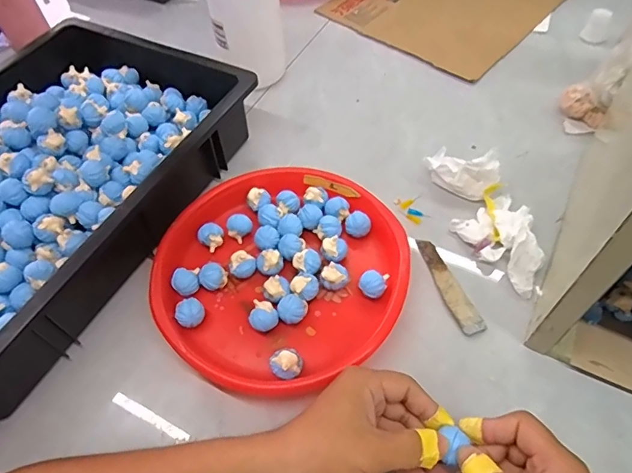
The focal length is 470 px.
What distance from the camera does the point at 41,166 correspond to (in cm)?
47.5

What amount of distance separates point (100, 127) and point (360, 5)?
48.8cm

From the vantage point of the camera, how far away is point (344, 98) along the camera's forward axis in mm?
659

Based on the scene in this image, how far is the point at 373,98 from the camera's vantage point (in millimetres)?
657

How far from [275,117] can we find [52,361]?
403 mm

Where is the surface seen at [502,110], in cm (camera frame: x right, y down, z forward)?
(24.8, -16.8, 62.5)

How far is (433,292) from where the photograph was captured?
1.551ft

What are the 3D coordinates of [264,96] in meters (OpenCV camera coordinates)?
(-0.074, -0.200, 0.671)

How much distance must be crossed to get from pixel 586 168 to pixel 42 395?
636mm

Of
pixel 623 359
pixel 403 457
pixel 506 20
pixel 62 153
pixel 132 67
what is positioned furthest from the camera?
pixel 506 20

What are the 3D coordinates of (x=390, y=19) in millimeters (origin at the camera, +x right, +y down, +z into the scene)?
(121, -355, 768)

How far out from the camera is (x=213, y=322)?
467 millimetres

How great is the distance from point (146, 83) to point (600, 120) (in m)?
0.58

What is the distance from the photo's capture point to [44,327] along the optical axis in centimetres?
43.7

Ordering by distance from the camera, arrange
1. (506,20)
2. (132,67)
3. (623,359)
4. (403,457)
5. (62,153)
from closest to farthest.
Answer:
(403,457) < (623,359) < (62,153) < (132,67) < (506,20)

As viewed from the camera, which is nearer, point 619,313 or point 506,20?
point 619,313

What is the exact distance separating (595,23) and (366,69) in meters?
0.34

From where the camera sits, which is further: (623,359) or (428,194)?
(428,194)

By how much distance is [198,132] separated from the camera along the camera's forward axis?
0.51 m

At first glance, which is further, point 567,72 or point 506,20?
point 506,20

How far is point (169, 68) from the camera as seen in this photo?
2.056 ft

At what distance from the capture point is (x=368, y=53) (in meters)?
0.72

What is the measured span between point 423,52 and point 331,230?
0.38 metres
